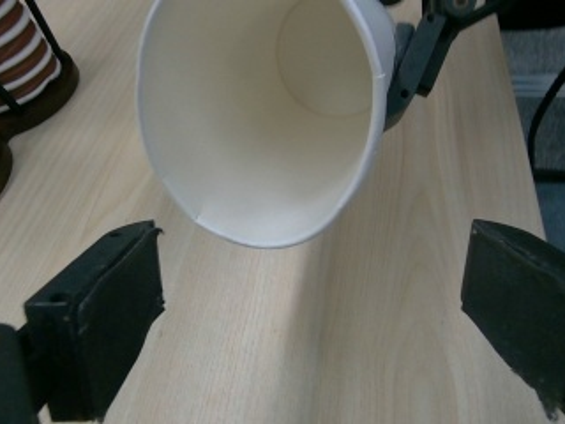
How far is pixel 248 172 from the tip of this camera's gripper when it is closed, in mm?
43

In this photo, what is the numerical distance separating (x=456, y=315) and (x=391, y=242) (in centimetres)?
4.7

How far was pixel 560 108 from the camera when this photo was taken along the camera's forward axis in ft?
3.403

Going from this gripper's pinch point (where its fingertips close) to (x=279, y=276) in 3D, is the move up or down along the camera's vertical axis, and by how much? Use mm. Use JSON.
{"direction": "down", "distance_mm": 27}

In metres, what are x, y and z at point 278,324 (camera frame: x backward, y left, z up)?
(-0.187, 0.002, -0.055)

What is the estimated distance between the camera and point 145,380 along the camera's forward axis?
17.9 centimetres

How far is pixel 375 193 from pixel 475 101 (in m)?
0.105

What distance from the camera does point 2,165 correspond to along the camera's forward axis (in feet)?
0.869

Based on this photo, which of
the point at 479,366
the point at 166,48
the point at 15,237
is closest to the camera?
the point at 166,48

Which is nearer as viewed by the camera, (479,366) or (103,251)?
(103,251)

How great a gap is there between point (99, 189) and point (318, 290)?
6.30 inches

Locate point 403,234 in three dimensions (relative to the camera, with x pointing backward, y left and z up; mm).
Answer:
(-207, -66, -12)

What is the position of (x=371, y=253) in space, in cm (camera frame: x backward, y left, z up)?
(-20.3, -4.7, -2.2)

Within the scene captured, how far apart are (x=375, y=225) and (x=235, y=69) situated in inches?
4.53

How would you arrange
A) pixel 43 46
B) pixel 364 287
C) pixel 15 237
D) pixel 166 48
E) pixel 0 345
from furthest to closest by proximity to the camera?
pixel 43 46
pixel 15 237
pixel 364 287
pixel 166 48
pixel 0 345

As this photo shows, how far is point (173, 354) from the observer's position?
184mm

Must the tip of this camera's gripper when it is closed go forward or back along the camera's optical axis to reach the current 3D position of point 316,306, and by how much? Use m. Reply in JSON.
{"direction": "forward", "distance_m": 0.077}

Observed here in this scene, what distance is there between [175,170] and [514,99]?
237 millimetres

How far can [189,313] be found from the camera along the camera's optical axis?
196mm

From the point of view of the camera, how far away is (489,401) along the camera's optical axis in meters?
0.158

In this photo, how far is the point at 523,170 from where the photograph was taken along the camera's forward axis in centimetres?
22.2

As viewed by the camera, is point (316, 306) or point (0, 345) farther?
point (316, 306)

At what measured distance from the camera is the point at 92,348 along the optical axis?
0.221ft

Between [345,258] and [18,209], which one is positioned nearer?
[345,258]

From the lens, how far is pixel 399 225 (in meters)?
0.210

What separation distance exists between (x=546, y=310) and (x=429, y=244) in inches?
5.26

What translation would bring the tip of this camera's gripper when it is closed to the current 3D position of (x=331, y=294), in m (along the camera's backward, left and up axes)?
(-0.080, -0.014, -0.035)
